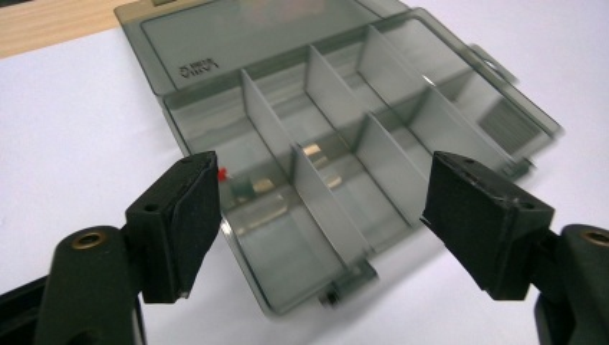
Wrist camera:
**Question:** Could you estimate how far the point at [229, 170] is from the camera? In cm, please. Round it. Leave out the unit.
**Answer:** 20

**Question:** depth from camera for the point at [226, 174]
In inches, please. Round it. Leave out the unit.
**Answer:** 8

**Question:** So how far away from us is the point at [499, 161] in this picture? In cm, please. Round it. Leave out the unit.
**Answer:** 17

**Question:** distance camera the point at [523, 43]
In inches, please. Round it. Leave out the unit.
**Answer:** 11

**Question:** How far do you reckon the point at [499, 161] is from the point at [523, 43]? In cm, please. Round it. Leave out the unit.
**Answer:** 19

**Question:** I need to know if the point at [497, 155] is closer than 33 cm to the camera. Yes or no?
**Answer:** yes

